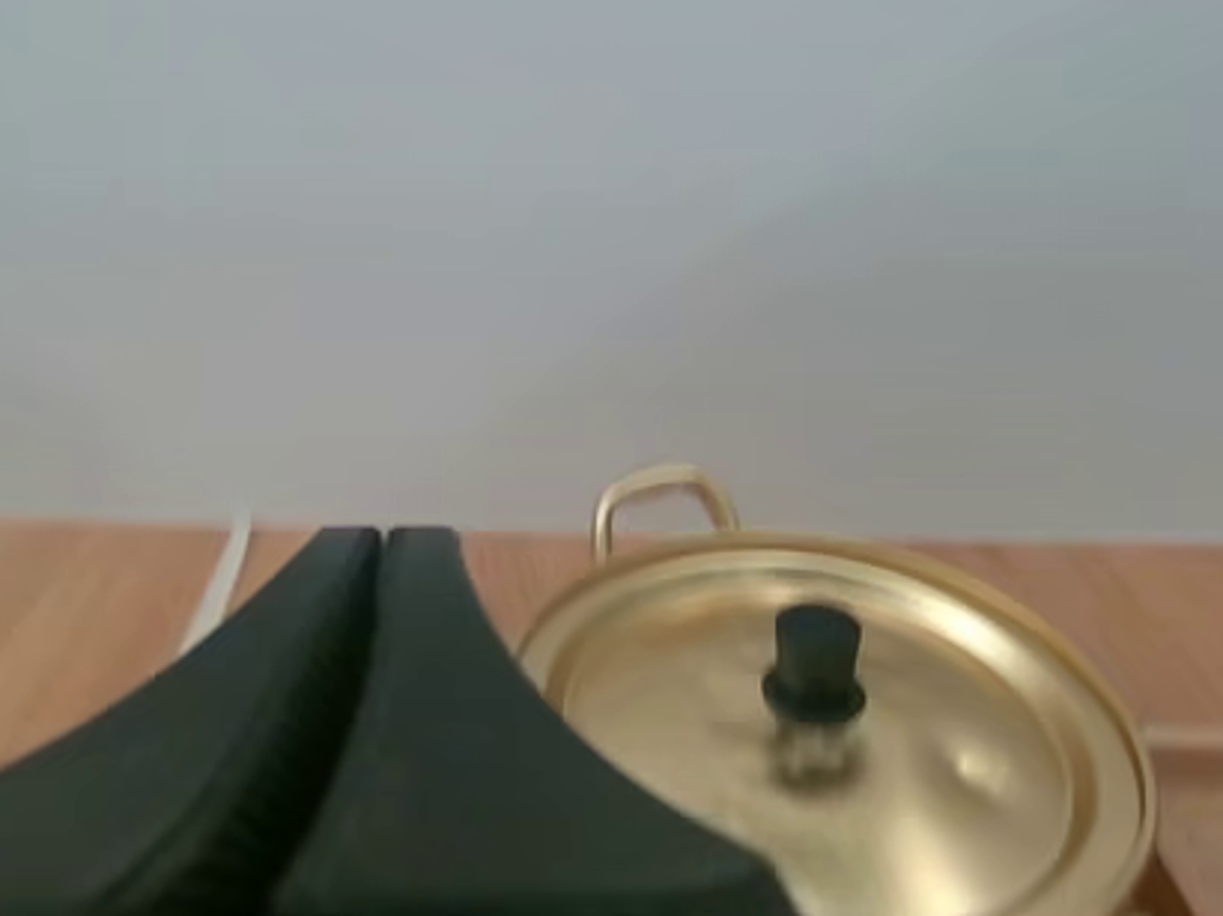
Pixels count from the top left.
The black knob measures 2.0 cm across.
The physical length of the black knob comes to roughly 3.1 cm.
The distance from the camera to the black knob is 30.4 cm.
